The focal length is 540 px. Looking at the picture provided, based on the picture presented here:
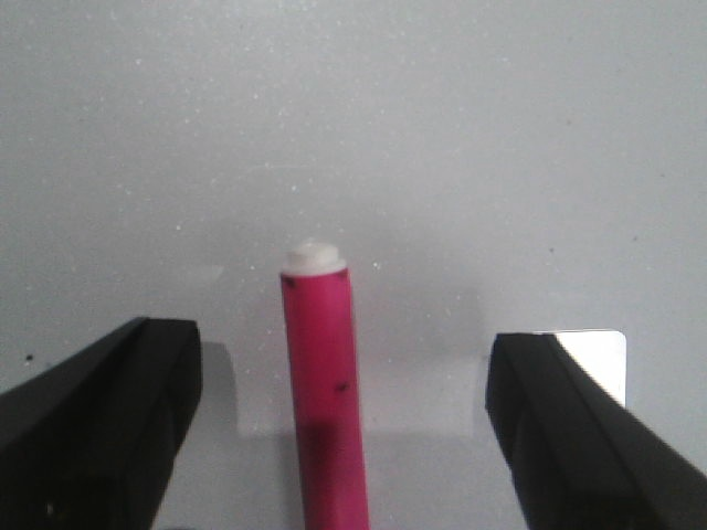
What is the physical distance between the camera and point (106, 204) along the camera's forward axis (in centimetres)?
13.2

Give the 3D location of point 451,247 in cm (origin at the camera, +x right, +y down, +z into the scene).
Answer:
(2.4, 0.2, 13.6)

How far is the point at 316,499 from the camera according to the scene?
5.03 inches

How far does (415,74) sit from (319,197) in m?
0.038

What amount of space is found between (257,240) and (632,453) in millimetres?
90

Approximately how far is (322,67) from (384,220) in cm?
4.0

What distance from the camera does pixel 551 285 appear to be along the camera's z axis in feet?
0.450

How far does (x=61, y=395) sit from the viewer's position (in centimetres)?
7.7

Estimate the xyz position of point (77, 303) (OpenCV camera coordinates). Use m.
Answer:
(-0.067, 0.015, 0.133)

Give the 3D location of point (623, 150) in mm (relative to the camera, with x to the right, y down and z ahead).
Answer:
(67, -22, 136)

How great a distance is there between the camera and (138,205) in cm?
13.2

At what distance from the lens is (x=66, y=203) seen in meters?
0.131

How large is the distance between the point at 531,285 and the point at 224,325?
0.078m

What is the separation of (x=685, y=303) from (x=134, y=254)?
13.8cm

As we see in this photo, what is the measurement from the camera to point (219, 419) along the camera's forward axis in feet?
0.447

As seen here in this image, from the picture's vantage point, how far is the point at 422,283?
0.136m

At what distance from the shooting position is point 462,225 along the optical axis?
13.5cm

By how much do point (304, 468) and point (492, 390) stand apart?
0.051m
